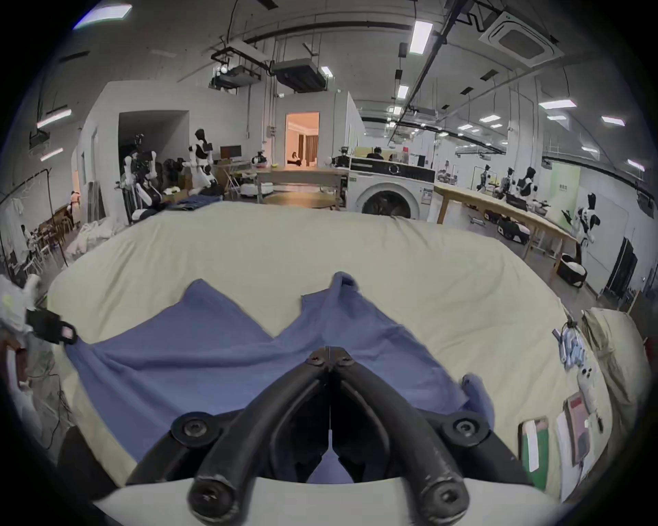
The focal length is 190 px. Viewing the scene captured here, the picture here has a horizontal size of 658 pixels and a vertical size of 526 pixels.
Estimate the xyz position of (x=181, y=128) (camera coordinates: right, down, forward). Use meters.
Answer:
(-3.636, -3.314, 3.115)

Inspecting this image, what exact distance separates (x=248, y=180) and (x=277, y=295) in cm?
391.4

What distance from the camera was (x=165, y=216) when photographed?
79.7 centimetres

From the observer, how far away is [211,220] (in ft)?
2.440

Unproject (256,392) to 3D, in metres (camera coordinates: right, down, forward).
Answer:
(-0.090, 0.160, 0.196)

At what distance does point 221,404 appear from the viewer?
0.172 meters

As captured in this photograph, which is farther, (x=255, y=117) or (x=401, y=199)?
(x=255, y=117)

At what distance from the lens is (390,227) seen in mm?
757

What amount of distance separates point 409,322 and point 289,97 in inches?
280.34

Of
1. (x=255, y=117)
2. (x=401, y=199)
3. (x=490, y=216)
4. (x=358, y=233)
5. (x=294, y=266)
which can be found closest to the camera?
(x=294, y=266)

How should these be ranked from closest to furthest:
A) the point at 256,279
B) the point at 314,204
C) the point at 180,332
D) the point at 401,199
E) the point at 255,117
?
the point at 180,332 < the point at 256,279 < the point at 401,199 < the point at 314,204 < the point at 255,117

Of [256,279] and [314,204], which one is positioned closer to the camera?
[256,279]

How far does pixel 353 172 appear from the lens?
1.197 meters

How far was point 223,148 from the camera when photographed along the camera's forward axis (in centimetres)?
407.2

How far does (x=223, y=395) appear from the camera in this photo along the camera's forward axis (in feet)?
0.602

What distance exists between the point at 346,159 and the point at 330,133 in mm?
3756

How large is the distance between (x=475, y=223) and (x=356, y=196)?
3.855m

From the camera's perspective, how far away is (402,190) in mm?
1178

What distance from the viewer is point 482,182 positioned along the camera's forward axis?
451.4 centimetres

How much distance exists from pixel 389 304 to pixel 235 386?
0.295 m

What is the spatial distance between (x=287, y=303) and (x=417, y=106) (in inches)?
358.70

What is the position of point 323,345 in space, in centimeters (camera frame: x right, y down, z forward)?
(-0.8, 11.9, 26.6)

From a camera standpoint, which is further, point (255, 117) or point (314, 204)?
point (255, 117)
